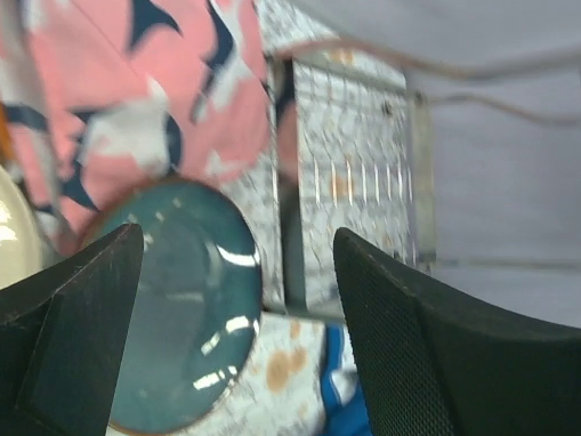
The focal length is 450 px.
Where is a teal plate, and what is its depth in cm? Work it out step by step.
Position in the image: (185, 315)
Opposite edges: (167, 178), (193, 423)
Apparent size = √((193 - 167)² + (423 - 178)²) = 246 px
Real size ≈ 21.4 cm
Depth = focal length · real size / apparent size = 450 · 21.4 / 246 = 39.1 cm
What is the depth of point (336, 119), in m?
0.66
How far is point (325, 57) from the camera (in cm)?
64.7
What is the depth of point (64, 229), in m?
0.33
